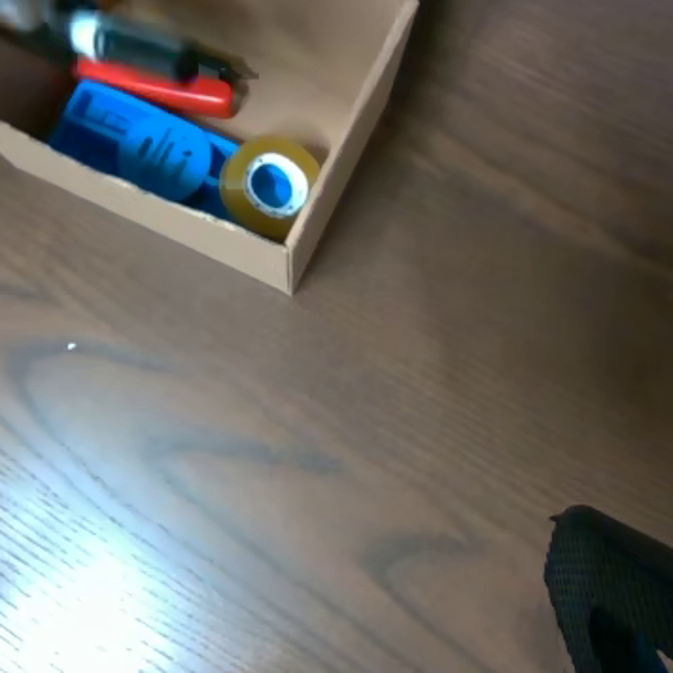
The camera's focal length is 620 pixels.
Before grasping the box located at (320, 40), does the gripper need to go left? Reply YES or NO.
NO
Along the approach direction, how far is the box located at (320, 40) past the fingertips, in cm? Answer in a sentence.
Moving straight along its axis, the tool tip reaches the level of the box located at (320, 40) after 30.4cm.
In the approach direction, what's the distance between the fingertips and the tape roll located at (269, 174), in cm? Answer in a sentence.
The approach depth from the fingertips to the tape roll located at (269, 174) is about 27.1cm.
